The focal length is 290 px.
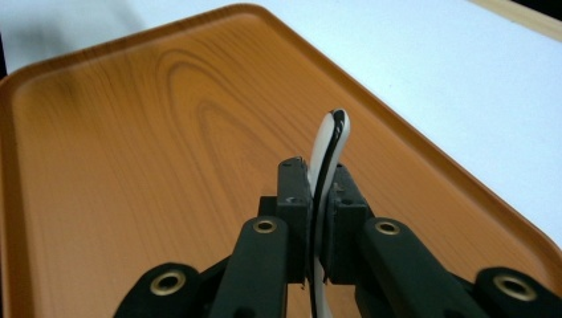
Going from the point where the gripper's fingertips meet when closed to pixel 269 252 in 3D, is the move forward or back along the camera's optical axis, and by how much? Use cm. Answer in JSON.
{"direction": "back", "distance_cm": 5.1}

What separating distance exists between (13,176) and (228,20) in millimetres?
252

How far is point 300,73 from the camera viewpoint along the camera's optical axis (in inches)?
10.75

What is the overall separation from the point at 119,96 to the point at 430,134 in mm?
269

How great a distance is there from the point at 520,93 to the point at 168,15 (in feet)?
1.251

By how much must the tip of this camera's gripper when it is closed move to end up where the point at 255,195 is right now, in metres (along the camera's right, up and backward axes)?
(-0.026, -0.018, -0.084)

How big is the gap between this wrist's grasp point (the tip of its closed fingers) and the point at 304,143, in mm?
112

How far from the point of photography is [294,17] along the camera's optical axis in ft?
1.119

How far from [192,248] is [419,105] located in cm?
21.4

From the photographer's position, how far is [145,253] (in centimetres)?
17.3

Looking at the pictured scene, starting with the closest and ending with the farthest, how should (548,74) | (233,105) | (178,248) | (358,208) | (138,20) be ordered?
1. (358,208)
2. (178,248)
3. (233,105)
4. (548,74)
5. (138,20)

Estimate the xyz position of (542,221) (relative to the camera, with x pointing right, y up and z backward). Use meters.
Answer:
(0.169, -0.041, -0.184)

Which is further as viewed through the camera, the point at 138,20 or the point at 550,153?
the point at 138,20

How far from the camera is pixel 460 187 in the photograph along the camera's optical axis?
0.637ft

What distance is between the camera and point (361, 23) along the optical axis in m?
0.332

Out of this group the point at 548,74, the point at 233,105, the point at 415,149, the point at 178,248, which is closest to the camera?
the point at 178,248

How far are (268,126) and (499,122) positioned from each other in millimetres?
190

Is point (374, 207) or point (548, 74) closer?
point (374, 207)

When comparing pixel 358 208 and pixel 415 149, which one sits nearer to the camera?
pixel 358 208

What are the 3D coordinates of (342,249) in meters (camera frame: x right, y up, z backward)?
(0.016, -0.024, -0.076)

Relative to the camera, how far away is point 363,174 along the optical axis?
204 millimetres

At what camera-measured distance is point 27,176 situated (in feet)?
0.684

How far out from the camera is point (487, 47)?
0.300 metres

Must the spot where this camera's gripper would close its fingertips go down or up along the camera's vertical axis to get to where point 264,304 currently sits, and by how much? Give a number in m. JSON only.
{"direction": "down", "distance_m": 0.017}

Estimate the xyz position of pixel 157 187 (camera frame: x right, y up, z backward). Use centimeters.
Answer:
(-8.6, -2.0, -20.1)

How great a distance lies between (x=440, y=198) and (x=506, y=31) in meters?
0.255

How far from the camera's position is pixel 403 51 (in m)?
0.298
